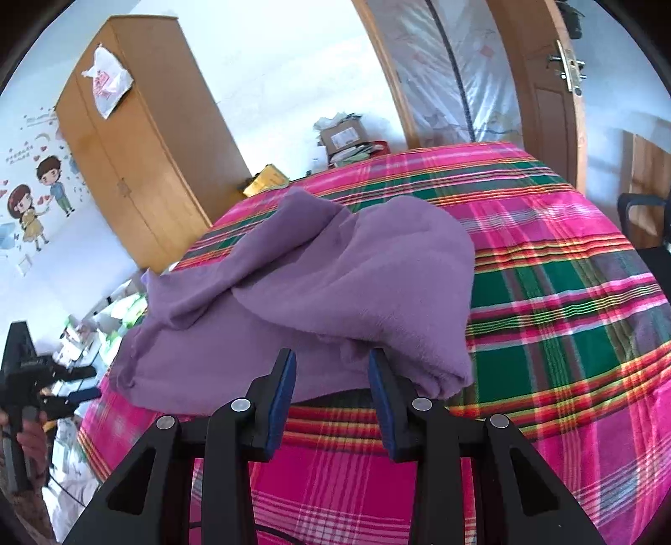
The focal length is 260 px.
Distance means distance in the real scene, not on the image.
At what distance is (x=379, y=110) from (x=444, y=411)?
143.1cm

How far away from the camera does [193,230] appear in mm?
1129

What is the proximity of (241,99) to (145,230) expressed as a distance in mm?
936

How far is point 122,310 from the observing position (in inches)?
24.97

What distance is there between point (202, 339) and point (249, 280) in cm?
8.5

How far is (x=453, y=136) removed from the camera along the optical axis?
1326mm

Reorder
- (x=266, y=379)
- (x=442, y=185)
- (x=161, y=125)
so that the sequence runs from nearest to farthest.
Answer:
(x=266, y=379), (x=442, y=185), (x=161, y=125)

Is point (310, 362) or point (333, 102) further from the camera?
point (333, 102)

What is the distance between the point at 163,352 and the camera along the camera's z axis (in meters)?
0.26

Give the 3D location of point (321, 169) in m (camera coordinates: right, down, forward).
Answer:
(-0.076, -0.619, 1.248)

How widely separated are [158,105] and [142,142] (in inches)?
7.43

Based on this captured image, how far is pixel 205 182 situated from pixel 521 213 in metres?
1.29

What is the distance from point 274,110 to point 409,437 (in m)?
1.56

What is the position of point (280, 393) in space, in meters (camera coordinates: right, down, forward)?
(-0.021, 0.039, 0.090)

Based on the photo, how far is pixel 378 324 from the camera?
0.13m

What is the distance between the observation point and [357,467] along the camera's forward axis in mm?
126

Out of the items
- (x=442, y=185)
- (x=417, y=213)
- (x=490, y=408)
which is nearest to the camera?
(x=490, y=408)

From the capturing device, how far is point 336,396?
0.17 meters

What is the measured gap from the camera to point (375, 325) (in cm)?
13.2

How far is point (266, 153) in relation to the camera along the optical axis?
1371 millimetres

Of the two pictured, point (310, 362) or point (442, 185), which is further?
point (442, 185)

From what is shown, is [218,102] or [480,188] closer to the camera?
[480,188]

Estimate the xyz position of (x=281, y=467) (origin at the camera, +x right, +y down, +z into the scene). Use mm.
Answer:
(-36, 118, 138)
